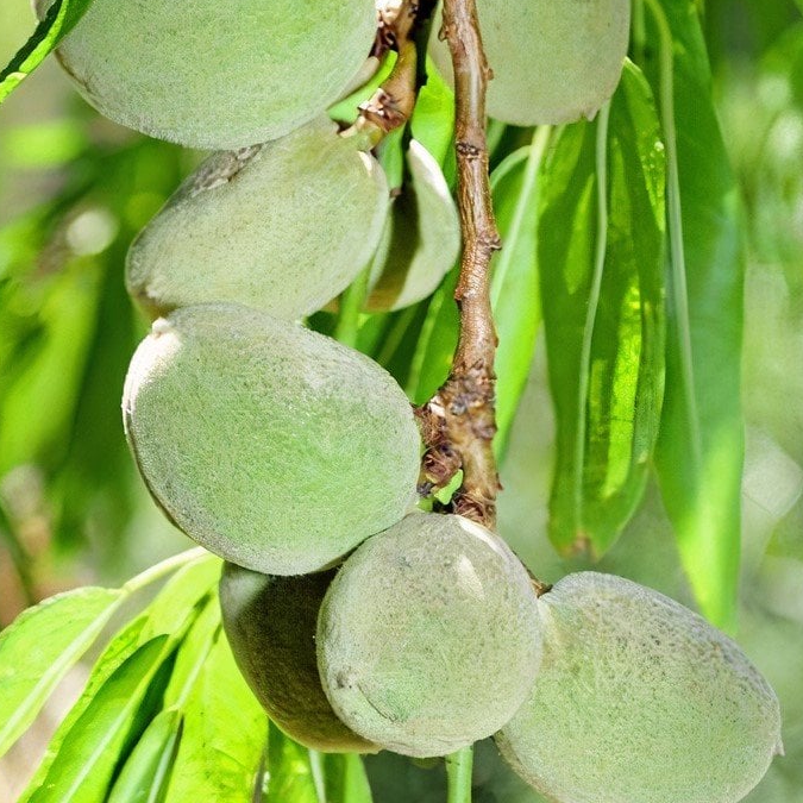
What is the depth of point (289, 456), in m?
0.383
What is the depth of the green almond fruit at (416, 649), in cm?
37.9
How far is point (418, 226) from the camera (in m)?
0.436
